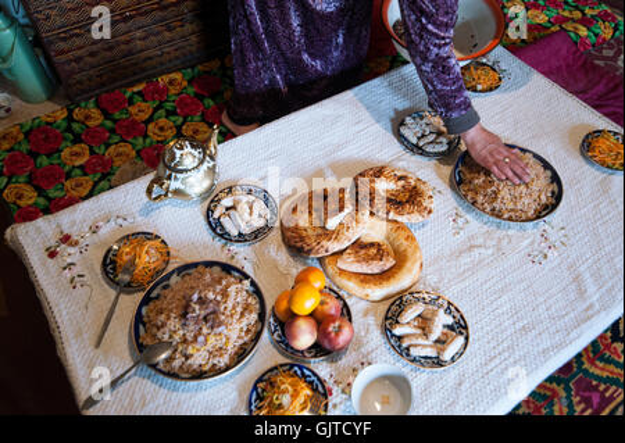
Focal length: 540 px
Question: How far off is the round naan bread at pixel (389,277) from the spot at pixel (322,313) (metres)? No need to be exact.
Answer: 0.2

Question: i need the depth for the round naan bread at pixel (389,277)
Answer in metres. No need to be exact.
Answer: 1.3

Question: How far from the camera would you say the dark ceramic plate at pixel (172,281) is (metres)? No need to be exact.
Answer: 1.3

Question: how far is the silver teapot at pixel (185,170) from the metal spoon at pixel (143,358) in real life
Answer in metres. No need to be exact.
Answer: 0.5

